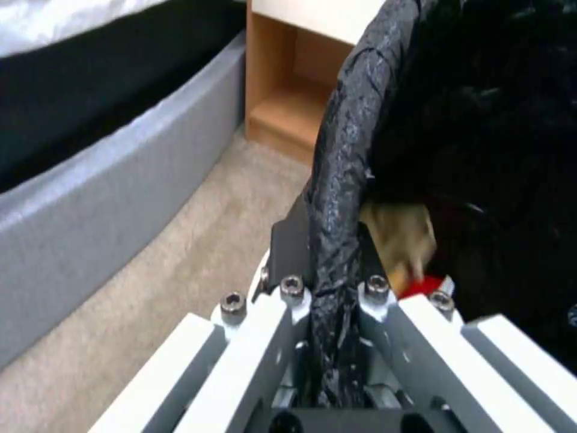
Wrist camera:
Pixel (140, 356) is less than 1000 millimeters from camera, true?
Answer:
yes
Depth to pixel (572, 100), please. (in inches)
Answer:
6.7 inches
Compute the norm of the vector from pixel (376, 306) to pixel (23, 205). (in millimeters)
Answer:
489 millimeters
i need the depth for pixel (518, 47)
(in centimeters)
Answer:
16.7 centimeters
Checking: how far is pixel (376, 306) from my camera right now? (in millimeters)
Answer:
94 millimeters
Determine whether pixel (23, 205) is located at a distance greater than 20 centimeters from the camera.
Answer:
yes
